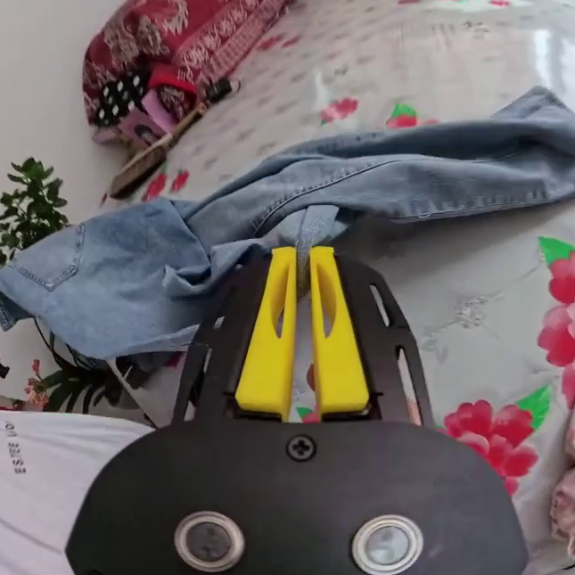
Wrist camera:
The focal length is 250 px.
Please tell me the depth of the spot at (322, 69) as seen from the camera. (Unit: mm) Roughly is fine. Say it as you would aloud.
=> seven hundred twenty-eight millimetres
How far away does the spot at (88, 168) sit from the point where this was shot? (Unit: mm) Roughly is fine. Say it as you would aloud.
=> one thousand three hundred seventy-eight millimetres
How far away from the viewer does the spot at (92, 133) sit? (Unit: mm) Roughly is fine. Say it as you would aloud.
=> one thousand two hundred ninety-four millimetres
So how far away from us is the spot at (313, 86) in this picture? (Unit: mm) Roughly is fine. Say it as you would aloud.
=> seven hundred seventeen millimetres
